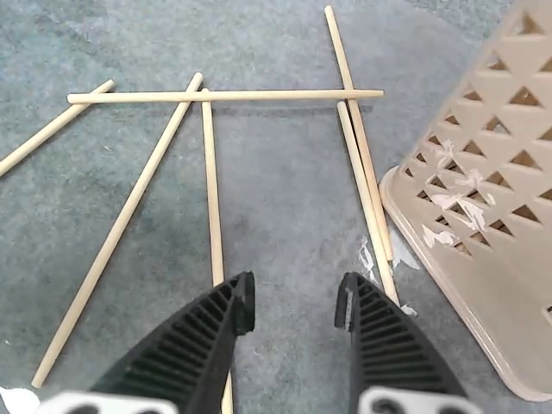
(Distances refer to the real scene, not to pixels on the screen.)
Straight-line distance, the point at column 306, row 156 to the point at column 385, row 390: 17.6 cm.
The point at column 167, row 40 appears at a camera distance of 25.8 cm.
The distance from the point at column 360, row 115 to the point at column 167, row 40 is 13.7 cm.
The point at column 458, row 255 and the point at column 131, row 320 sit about 16.7 cm from each other.
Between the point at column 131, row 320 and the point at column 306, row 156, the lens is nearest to the point at column 131, row 320.
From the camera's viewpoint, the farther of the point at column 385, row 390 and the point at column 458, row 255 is the point at column 458, row 255.
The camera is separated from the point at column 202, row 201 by 22.1 cm.
